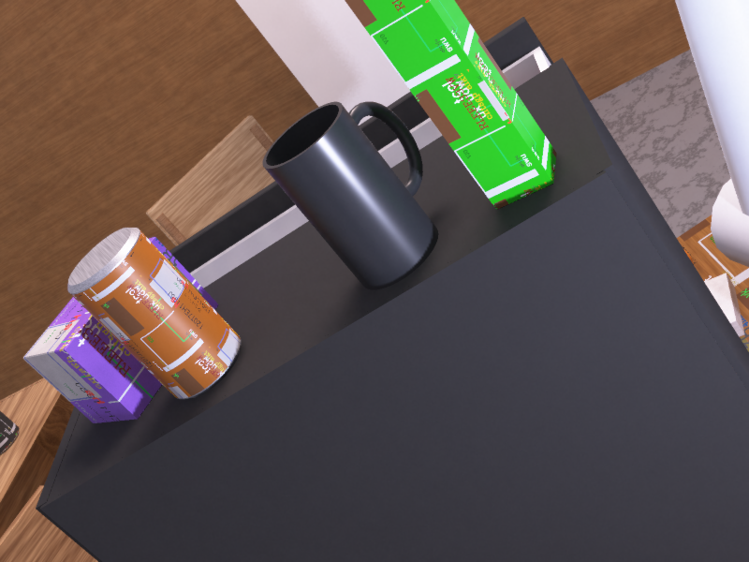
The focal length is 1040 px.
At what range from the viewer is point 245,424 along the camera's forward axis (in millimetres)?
753

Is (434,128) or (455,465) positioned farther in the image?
(434,128)

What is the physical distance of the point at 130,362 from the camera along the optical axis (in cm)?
80.8

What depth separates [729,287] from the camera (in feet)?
4.227

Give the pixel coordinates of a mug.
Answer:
[355, 191]

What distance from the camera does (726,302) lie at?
126.6cm

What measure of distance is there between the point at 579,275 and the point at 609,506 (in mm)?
211

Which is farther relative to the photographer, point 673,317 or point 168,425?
point 168,425

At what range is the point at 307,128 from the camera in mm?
720

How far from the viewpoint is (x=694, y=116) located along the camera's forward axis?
3250 mm

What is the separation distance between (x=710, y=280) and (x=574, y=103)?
2.119ft

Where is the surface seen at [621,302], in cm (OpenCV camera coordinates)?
(16.6, 1.4, 70.1)

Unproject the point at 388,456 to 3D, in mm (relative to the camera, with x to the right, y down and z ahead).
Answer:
(10, 129, 770)

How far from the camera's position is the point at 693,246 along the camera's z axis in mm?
1431

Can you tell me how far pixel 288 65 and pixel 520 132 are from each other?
4.684 ft

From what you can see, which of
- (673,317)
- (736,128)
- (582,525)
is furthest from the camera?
(736,128)

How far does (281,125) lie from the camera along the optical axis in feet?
13.200

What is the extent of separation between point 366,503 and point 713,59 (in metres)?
0.500
